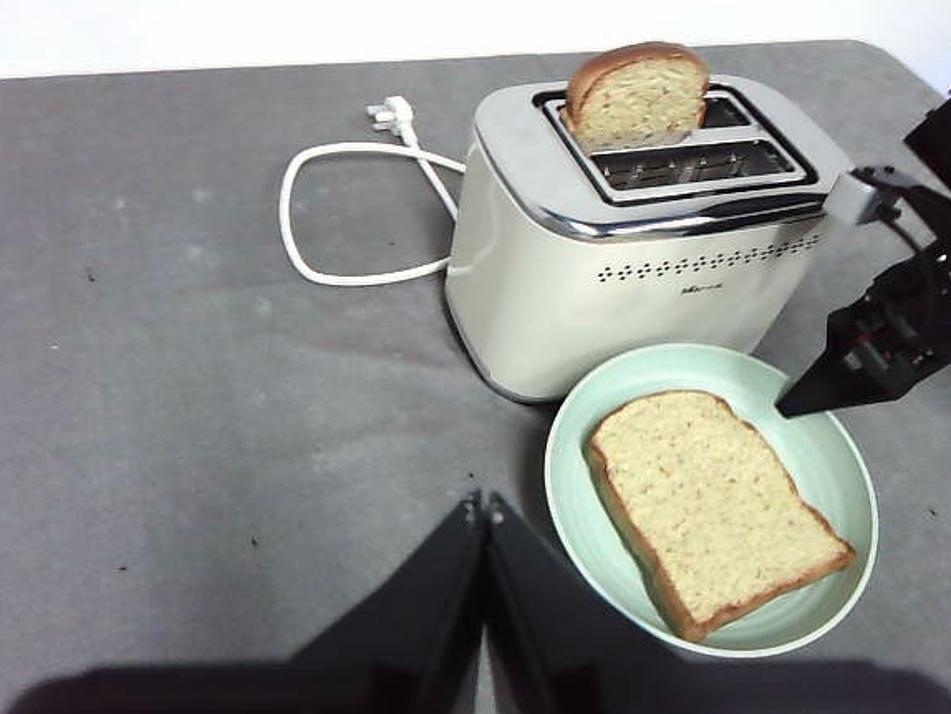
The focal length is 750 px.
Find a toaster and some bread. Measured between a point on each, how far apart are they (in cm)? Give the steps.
Toaster: at (593, 255), depth ≈ 43.3 cm
Bread: at (704, 504), depth ≈ 47.2 cm
Difference across the image ≈ 16.8 cm
Depth difference = 47.2 - 43.3 = 3.9 cm
Total distance = √(difference across the image² + depth difference²) = √(16.8² + 3.9²) = 17.2 cm
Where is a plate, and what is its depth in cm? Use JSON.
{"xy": [814, 446], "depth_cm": 49.6}
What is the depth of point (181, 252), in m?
0.602
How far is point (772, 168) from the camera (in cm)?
48.8
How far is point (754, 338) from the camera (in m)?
0.571
